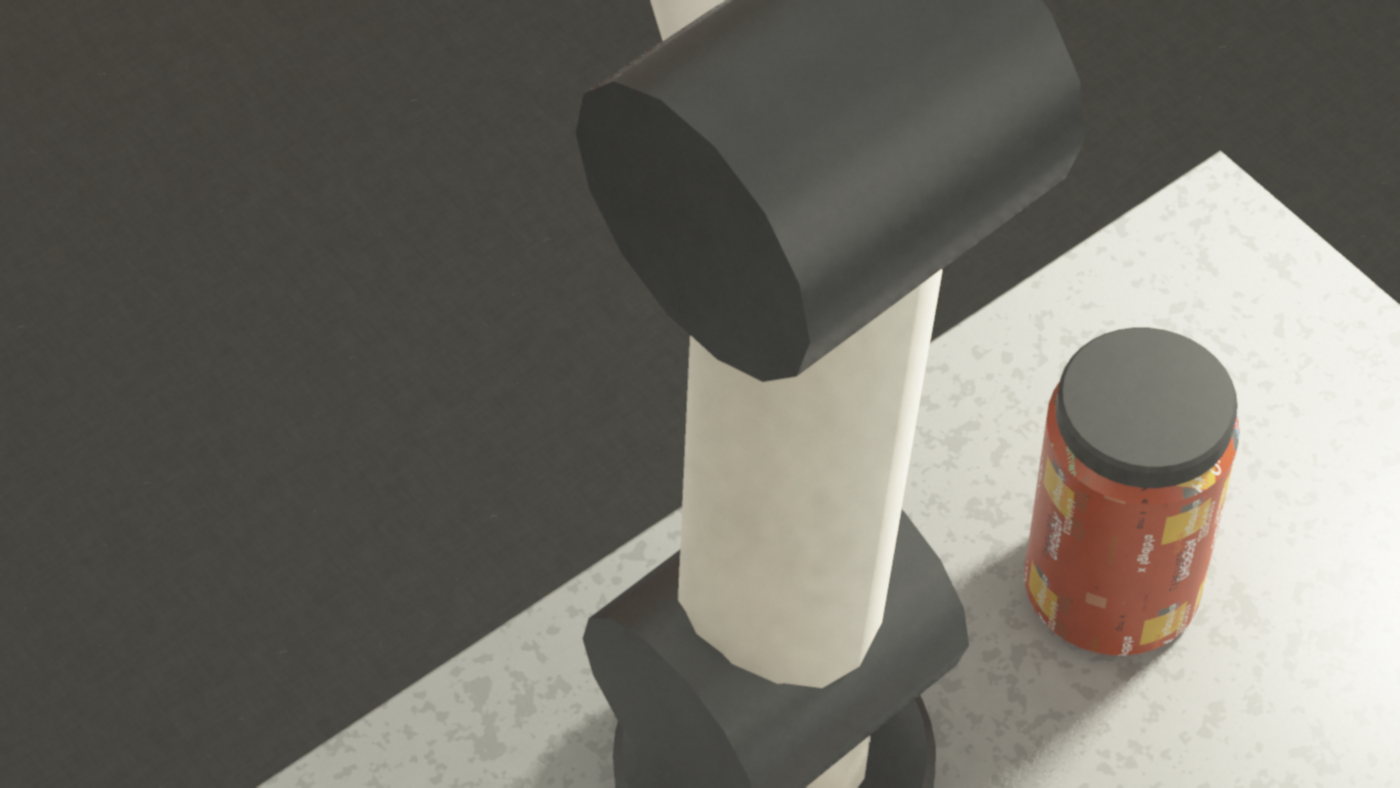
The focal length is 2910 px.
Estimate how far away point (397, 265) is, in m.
2.497
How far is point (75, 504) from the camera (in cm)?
236.0
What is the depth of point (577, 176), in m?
2.551
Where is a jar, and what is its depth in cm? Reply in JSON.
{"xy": [1130, 490], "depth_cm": 118.9}
